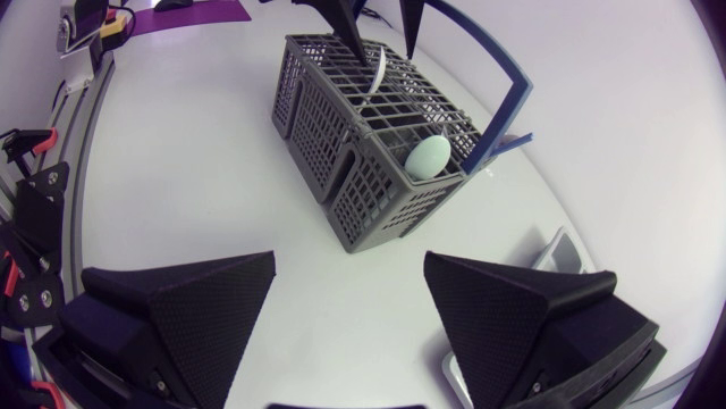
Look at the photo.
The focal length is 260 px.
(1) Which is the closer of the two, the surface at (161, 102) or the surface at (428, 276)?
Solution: surface at (428, 276)
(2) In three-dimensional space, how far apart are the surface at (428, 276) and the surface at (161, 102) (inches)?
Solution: 14.9
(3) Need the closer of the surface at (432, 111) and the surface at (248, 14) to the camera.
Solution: surface at (432, 111)
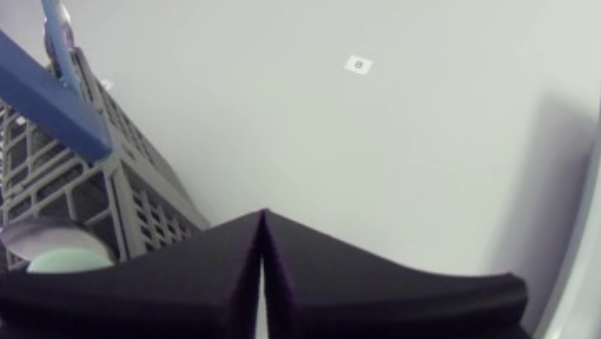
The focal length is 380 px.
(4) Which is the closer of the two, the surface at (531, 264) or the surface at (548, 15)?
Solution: surface at (531, 264)
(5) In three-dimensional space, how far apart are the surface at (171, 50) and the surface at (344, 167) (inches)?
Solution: 7.9
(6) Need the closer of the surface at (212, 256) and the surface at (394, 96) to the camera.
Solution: surface at (212, 256)
